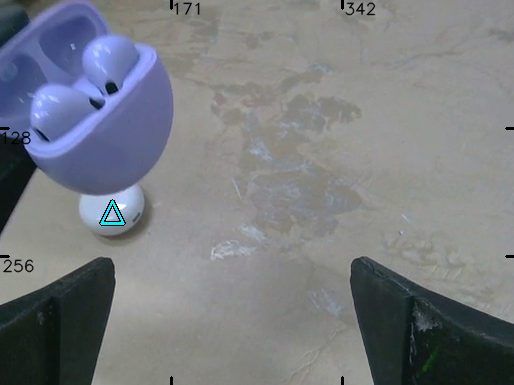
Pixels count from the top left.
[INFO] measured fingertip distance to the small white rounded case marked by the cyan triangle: 17 centimeters.
